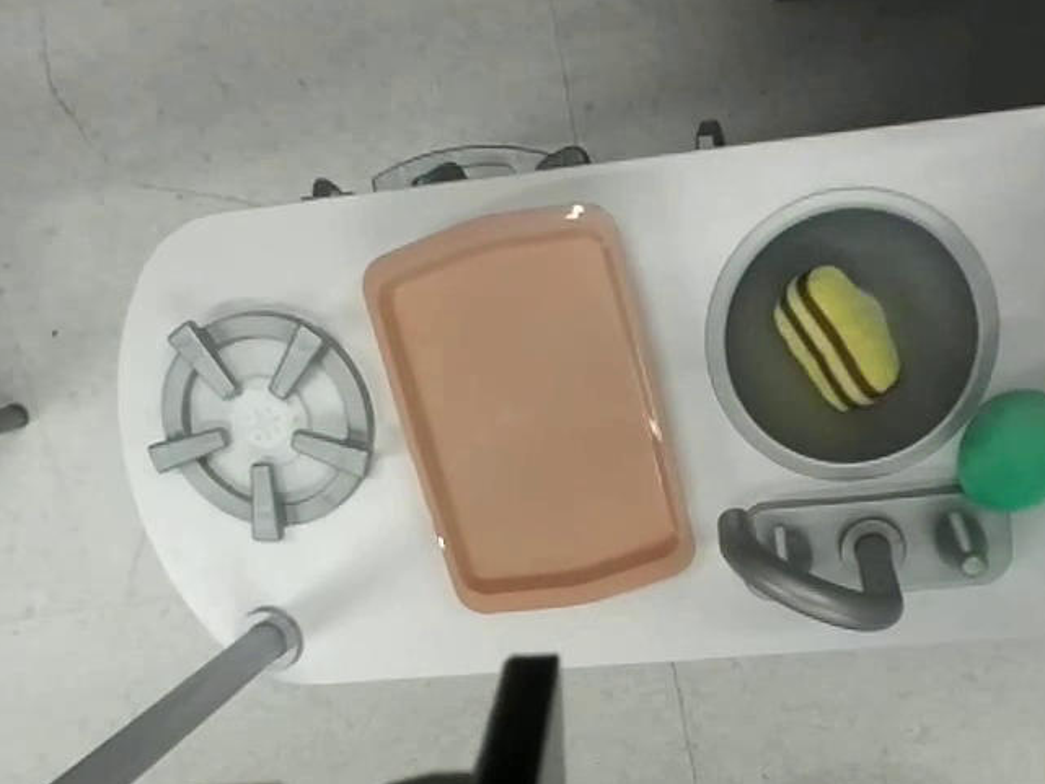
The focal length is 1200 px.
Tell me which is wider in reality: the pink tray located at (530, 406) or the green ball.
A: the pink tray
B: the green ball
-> A
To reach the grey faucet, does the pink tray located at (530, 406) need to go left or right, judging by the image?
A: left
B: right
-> B
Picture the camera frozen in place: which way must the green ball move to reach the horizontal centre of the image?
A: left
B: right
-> A
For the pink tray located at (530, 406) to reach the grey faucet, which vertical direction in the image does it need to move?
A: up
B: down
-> B
